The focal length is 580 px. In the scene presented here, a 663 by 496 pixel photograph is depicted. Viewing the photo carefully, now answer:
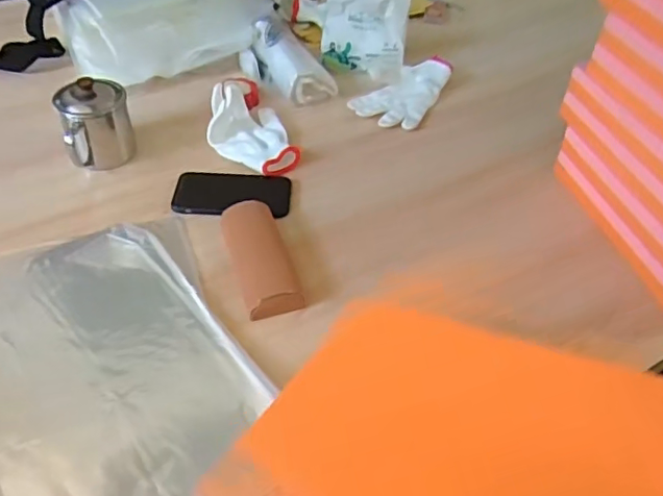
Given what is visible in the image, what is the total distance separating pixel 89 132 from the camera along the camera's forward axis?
0.789 metres

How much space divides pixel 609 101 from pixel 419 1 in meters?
0.694

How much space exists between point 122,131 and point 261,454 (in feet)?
1.794

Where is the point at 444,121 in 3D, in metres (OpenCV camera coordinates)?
(0.188, -0.211, 0.967)

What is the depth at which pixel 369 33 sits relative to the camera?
105.8 cm

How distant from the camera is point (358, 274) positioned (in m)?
0.698

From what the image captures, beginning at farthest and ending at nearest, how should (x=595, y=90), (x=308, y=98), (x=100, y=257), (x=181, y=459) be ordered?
1. (x=308, y=98)
2. (x=595, y=90)
3. (x=100, y=257)
4. (x=181, y=459)

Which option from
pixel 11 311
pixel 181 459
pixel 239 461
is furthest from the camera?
pixel 11 311

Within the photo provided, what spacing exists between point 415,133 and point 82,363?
1.974 ft

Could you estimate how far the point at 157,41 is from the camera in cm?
100.1

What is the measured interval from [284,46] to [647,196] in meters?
0.620

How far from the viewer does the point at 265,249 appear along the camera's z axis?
0.690 m

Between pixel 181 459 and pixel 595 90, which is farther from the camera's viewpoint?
pixel 595 90

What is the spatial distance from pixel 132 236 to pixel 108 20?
48.3 centimetres

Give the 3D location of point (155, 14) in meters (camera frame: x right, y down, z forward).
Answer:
(-0.308, -0.411, 1.020)

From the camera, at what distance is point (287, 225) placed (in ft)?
2.491

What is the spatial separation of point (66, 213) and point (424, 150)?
523 millimetres

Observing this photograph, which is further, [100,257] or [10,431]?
[100,257]

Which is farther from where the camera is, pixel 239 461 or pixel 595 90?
pixel 595 90

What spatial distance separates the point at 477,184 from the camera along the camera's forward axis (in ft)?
2.777

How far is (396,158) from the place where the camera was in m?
0.879

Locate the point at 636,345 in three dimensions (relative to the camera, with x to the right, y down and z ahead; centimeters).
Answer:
(38.0, 12.1, 72.4)

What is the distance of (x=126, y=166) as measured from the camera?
32.82 inches
